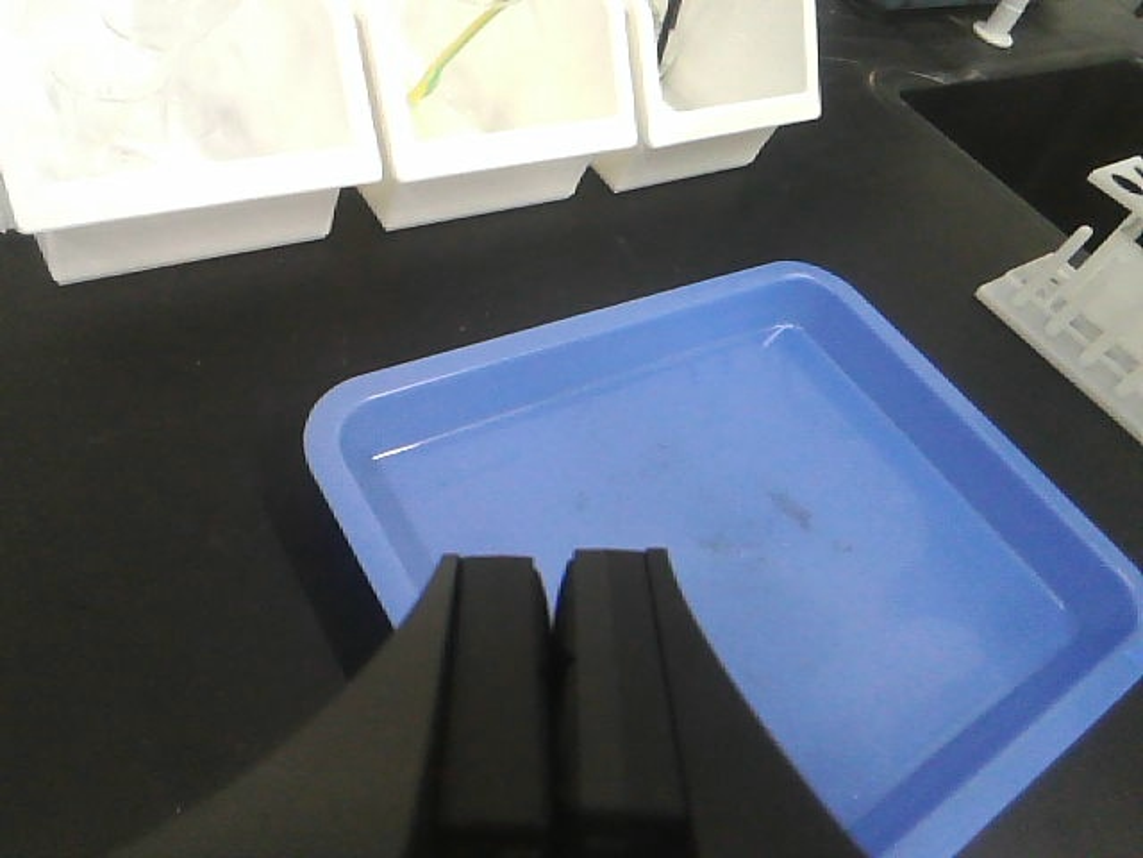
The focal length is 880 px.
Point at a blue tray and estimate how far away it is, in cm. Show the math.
Location: (911, 606)
Edge pixels: (428, 358), (1118, 695)
Size in the image = √((1118 - 428)² + (695 - 358)²) = 768 px
Actual size ≈ 31.9 cm
Distance from the camera = focal length × actual size / size in the image = 880 × 31.9 / 768 = 36.6 cm
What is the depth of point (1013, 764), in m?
0.328
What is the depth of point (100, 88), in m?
0.447
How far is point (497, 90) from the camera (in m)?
0.545
